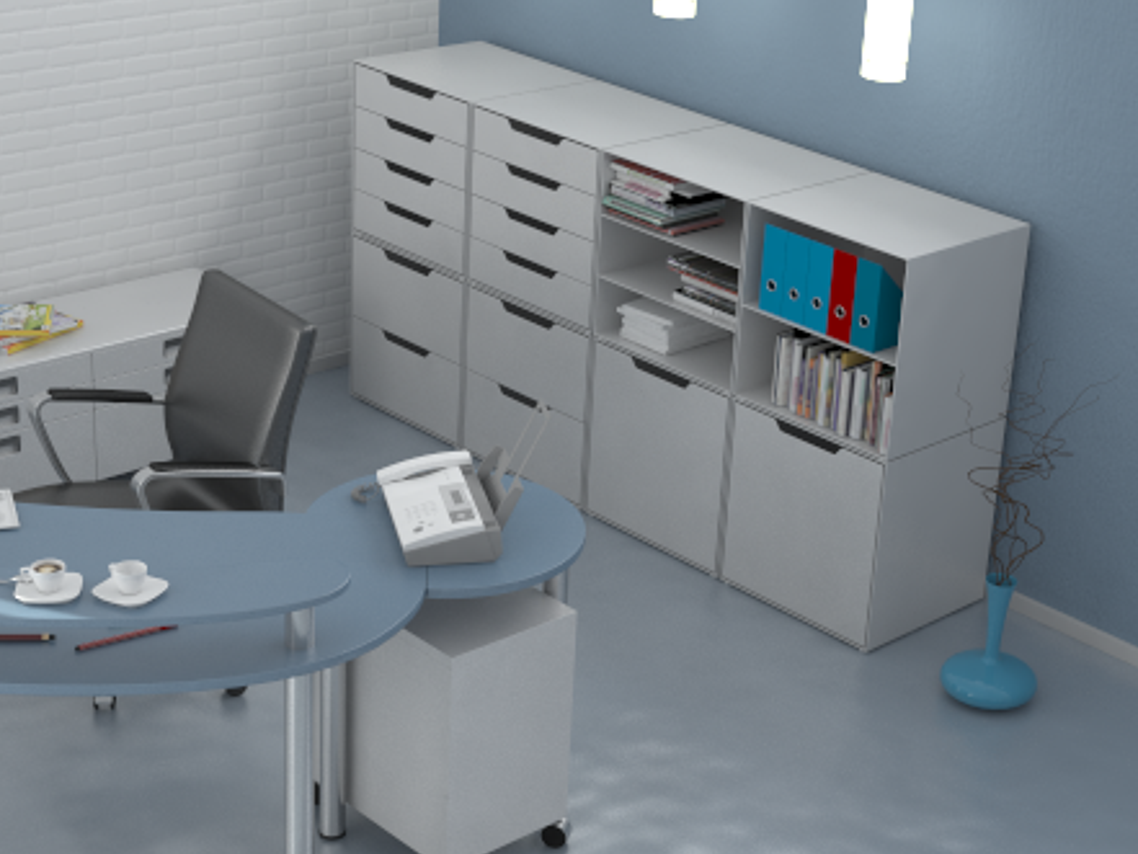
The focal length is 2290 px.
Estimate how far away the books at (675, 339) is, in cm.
676.2
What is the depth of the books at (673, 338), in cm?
677.0
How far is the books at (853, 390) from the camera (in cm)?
622.7
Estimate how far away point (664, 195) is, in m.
6.566
